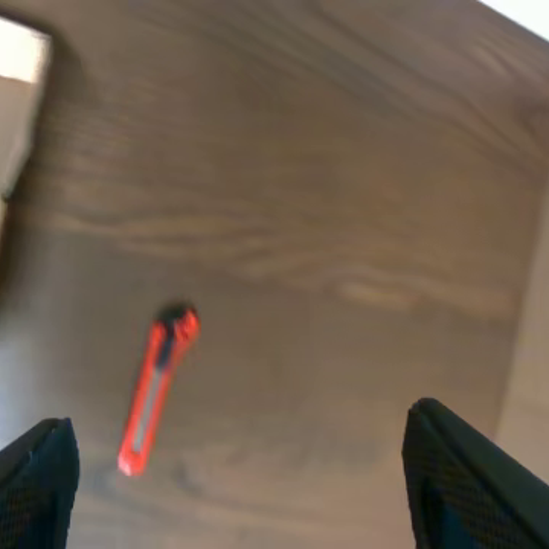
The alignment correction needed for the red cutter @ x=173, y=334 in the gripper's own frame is 44 millimeters left and 157 millimeters down.
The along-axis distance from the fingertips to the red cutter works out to 298 millimeters.
